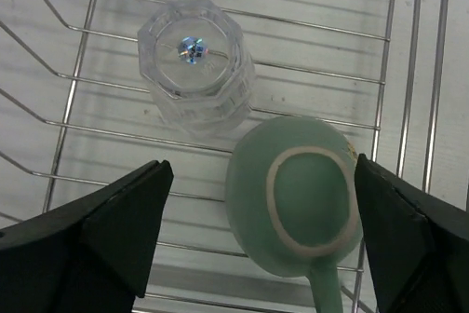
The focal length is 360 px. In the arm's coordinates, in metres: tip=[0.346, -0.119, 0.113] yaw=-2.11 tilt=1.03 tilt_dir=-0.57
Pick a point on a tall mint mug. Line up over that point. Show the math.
Tall mint mug: at (289, 190)
Spot straight below the gripper: (258, 189)
Offset right in the picture: about 0.013 m
Offset up in the picture: about 0.000 m
Picture right, in the arm's axes = (cos(yaw), sin(yaw)) = (cos(-2.11), sin(-2.11)) = (-0.513, -0.858)
Picture up, in the arm's axes = (-sin(yaw), cos(yaw)) = (0.858, -0.513)
Move = offset right * picture right + offset up * picture up = 0.013 * (-0.513, -0.858) + 0.000 * (0.858, -0.513) = (-0.007, -0.011) m
Goal = tip + move = (0.346, -0.119) + (-0.007, -0.011) = (0.339, -0.130) m
Distance to move = sqrt((-0.007)^2 + (-0.011)^2) = 0.013 m
Lined up to begin with (within 0.02 m)? 0.013 < 0.02, so yes
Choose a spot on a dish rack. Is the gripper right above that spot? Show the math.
Dish rack: at (294, 58)
Spot straight below the gripper: (258, 189)
Offset right in the picture: about 0.025 m
Offset up in the picture: about 0.094 m
Picture right, in the arm's axes = (cos(yaw), sin(yaw)) = (cos(-2.11), sin(-2.11)) = (-0.513, -0.858)
Picture up, in the arm's axes = (-sin(yaw), cos(yaw)) = (0.858, -0.513)
Move = offset right * picture right + offset up * picture up = 0.025 * (-0.513, -0.858) + 0.094 * (0.858, -0.513) = (0.068, -0.070) m
Goal = tip + move = (0.346, -0.119) + (0.068, -0.070) = (0.414, -0.189) m
Distance to move = sqrt(0.068^2 + (-0.070)^2) = 0.098 m
Lined up (within 0.02 m)? 0.098 >= 0.02, so no
